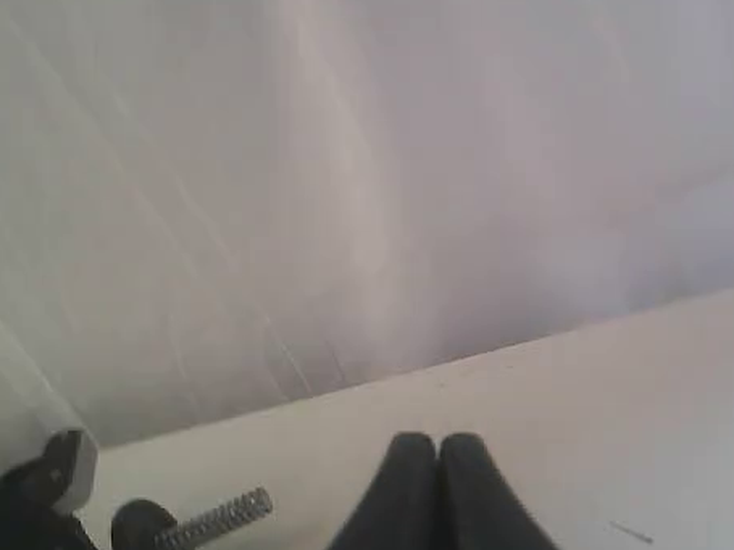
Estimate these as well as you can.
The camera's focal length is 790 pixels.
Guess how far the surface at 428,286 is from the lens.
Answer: 0.829 meters.
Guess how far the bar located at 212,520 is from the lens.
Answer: 0.594 meters.
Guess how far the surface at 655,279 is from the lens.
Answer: 0.788 meters.
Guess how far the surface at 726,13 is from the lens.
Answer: 0.671 meters.
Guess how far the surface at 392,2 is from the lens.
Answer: 0.706 meters.
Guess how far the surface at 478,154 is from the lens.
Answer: 0.758 meters.
